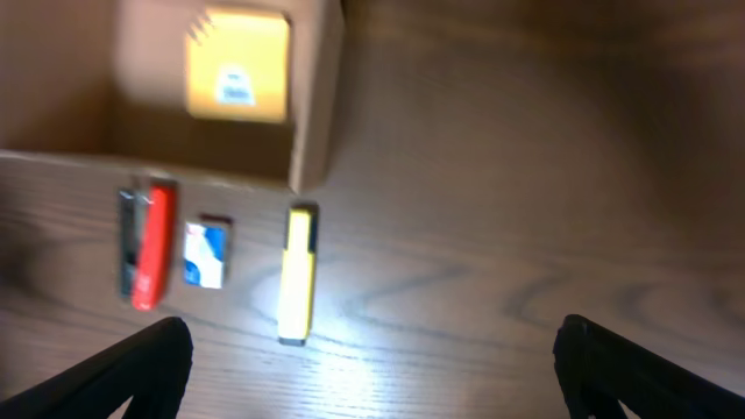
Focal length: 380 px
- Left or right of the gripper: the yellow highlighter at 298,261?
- Left.
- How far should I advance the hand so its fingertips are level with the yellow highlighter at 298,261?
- Approximately 19.3 centimetres.
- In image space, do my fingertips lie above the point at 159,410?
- Yes.
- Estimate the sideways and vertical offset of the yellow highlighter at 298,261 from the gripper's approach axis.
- Left 5.9 centimetres, down 9.9 centimetres.
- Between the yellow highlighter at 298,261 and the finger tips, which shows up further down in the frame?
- The finger tips.
